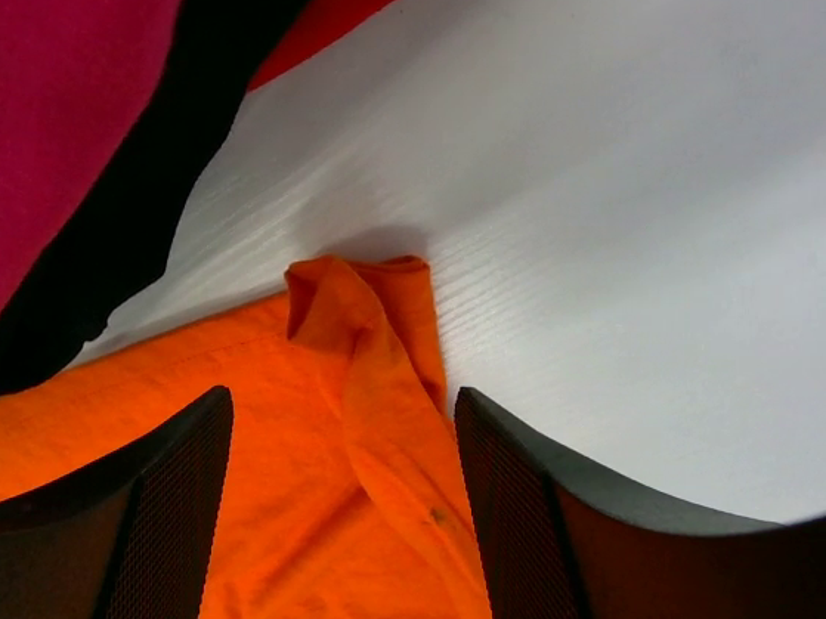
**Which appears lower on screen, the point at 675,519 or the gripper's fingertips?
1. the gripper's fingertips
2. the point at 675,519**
2. the point at 675,519

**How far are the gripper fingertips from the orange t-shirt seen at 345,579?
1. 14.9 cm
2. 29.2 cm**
1. 14.9 cm

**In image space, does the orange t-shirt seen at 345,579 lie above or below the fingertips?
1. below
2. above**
1. below

